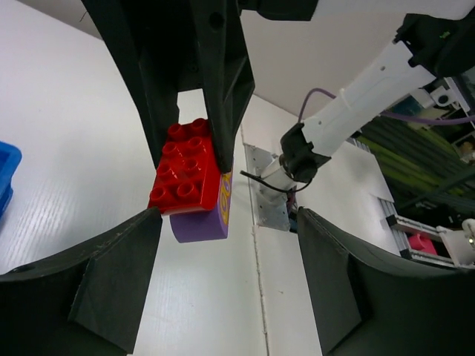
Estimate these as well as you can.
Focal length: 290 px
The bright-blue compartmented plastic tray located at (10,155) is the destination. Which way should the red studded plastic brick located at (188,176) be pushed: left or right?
left
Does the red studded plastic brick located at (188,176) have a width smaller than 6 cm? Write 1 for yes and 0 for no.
1
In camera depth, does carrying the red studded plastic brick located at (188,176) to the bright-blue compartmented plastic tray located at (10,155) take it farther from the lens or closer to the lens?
farther
